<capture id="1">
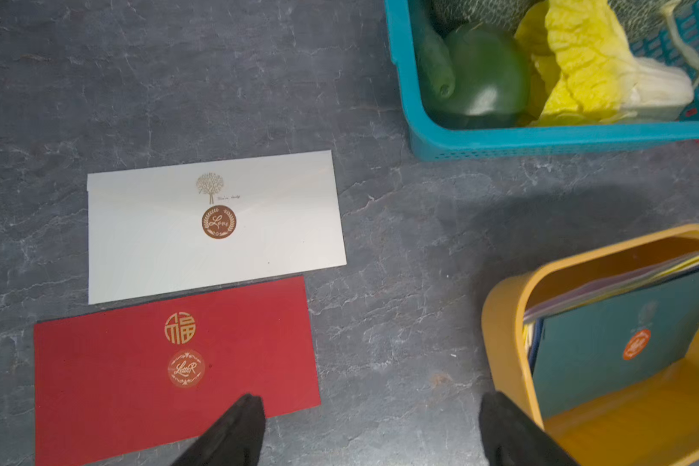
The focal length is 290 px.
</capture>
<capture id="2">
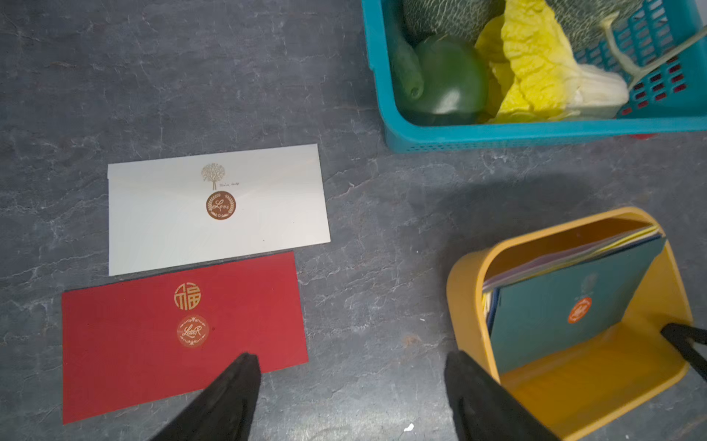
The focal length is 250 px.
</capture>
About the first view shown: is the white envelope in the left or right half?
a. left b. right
a.

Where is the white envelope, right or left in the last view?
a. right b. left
b.

